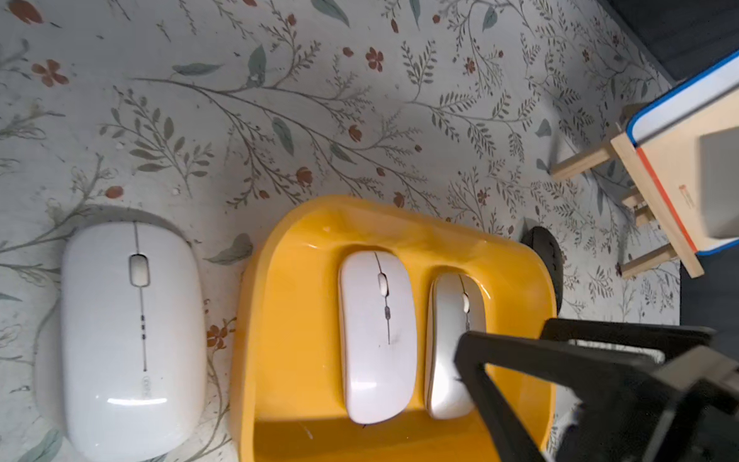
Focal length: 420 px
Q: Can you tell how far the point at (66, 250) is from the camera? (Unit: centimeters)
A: 21.5 centimeters
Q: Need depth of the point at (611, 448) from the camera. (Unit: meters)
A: 0.099 meters
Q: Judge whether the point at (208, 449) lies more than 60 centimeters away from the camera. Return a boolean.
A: false
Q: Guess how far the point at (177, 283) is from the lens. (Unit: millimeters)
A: 228 millimeters
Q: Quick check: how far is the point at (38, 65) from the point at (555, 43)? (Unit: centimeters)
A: 46.0 centimeters
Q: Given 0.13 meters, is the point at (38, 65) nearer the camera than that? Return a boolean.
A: false
